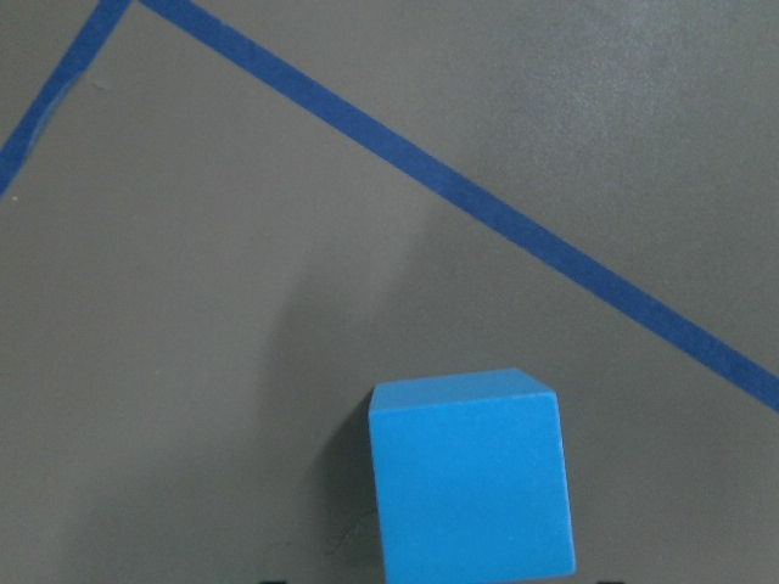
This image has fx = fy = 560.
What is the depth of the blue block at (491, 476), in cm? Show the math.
Physical size ≈ 4.9 cm
Edges: (377, 489), (563, 469)
Size in the image = √((563 − 377)² + (489 − 469)²) = 187 px
Depth = focal length × physical size / size in the image = 560 × 4.9 / 187 = 14.7 cm
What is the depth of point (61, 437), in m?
0.202
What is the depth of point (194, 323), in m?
0.200
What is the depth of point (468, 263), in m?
0.198
